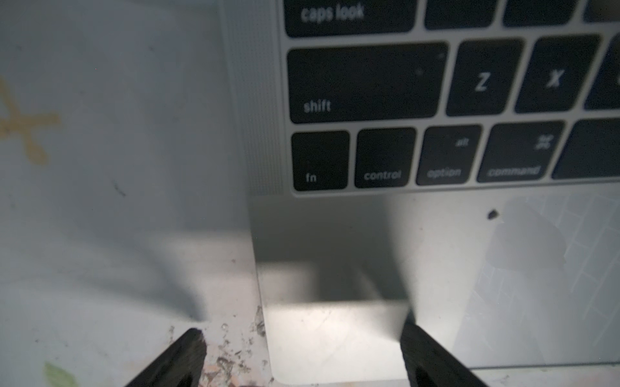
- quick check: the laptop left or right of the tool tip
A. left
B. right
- B
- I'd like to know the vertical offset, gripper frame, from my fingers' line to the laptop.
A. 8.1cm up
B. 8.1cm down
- A
